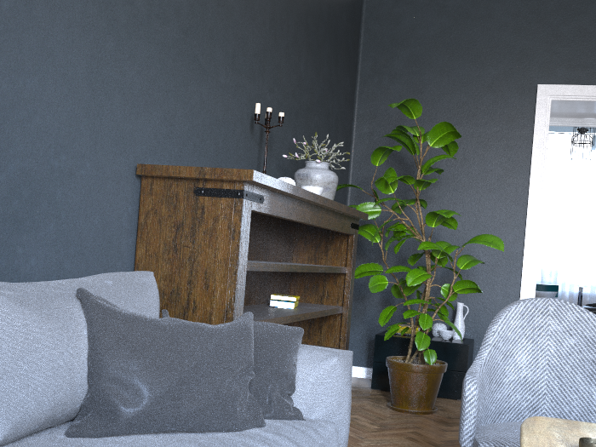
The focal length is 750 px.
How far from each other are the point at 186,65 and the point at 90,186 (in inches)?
32.8

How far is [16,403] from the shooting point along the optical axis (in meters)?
1.63

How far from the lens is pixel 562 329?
245 cm

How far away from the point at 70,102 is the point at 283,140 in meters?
2.04

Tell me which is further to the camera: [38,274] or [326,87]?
[326,87]

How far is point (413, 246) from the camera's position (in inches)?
225

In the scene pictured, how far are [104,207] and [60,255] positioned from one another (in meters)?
0.28

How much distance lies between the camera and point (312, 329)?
445 cm

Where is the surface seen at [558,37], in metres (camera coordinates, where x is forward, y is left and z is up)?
(5.50, -1.89, 1.35)

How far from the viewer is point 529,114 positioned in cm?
552

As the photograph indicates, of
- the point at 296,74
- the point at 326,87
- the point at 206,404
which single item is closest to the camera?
the point at 206,404

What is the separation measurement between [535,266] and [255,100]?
2622 mm

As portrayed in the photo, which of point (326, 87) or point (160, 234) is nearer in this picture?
point (160, 234)

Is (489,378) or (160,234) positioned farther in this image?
(160,234)

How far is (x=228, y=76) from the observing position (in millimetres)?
3565

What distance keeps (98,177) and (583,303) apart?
8305mm

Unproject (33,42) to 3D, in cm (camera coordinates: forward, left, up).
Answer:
(223, 75, 51)

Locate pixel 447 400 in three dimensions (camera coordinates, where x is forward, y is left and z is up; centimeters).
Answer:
(499, -101, -119)

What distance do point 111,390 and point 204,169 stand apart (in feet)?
3.63

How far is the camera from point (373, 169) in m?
5.84

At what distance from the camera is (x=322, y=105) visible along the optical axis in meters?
5.07

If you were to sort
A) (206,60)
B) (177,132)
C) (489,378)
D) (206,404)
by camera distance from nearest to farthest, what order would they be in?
(206,404) < (489,378) < (177,132) < (206,60)

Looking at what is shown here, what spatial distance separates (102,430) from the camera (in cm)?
174
